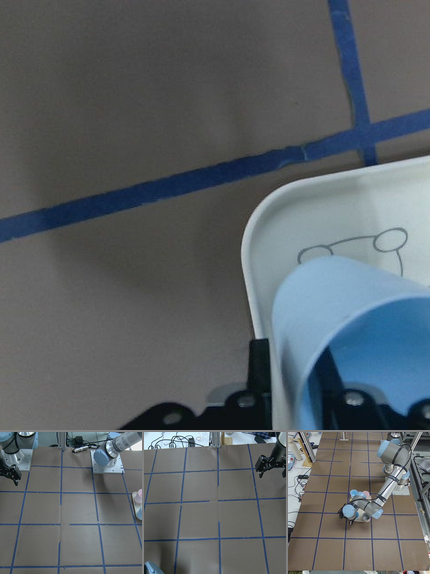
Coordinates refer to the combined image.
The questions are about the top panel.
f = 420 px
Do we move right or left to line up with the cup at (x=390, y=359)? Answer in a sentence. For alignment with the cup at (x=390, y=359), the direction of travel is right.
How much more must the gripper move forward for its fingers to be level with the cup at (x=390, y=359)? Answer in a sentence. Measured along the approach axis, the fingertips are short of the cup at (x=390, y=359) by 26 mm.
